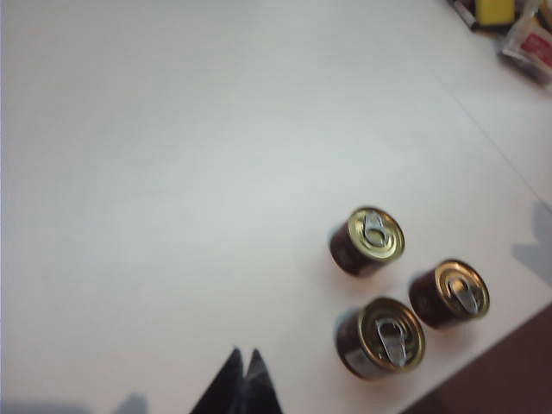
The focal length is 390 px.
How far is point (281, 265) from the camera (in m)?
0.322
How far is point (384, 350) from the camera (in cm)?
27.2
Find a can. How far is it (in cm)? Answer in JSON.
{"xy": [380, 341], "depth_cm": 27.6}
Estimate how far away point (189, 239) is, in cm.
30.5
